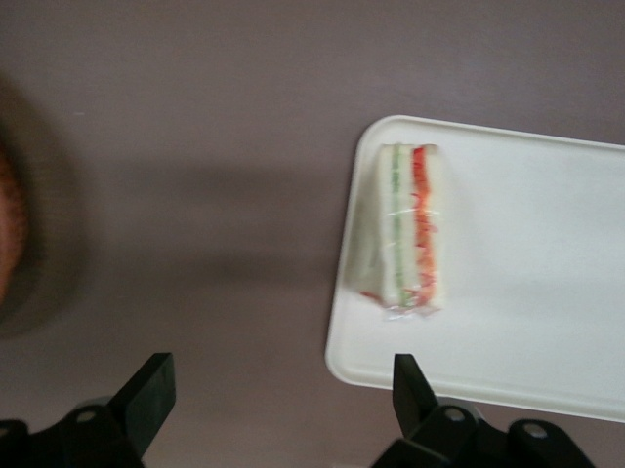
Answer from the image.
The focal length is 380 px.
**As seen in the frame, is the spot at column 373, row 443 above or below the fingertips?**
The spot at column 373, row 443 appears below the fingertips in the frame.

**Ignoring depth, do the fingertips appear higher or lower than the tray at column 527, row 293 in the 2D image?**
The fingertips are lower in the 2D image.

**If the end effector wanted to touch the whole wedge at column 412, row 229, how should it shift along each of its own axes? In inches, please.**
Seen from the gripper's frame, the fingertips reach the whole wedge at column 412, row 229 by moving 3.4 inches to the right, 1.5 inches up and 5.3 inches forward.

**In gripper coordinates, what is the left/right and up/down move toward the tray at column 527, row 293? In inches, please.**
To line the gripper up with the tray at column 527, row 293 in its own frame, it should move 8.5 inches to the right and 1.3 inches down.

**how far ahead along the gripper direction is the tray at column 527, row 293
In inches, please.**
The forward distance from the fingertips along the approach axis to the tray at column 527, row 293 is 7.6 inches.

